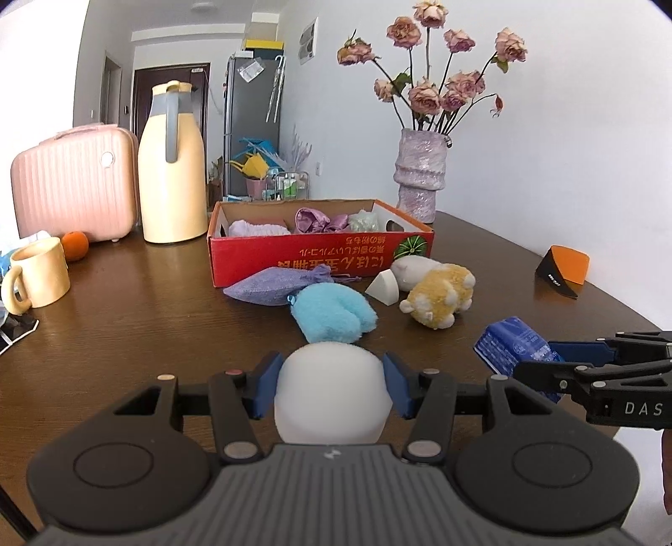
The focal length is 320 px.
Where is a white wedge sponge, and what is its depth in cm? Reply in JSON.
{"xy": [384, 287], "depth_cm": 39.1}
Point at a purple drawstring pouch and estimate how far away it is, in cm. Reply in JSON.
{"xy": [273, 283], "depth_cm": 33.6}
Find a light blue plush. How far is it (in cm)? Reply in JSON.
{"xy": [332, 311], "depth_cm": 31.2}
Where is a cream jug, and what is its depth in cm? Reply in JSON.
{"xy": [170, 168], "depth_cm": 48.7}
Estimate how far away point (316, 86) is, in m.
1.925
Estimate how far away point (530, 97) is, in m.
0.579
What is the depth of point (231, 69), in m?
2.449
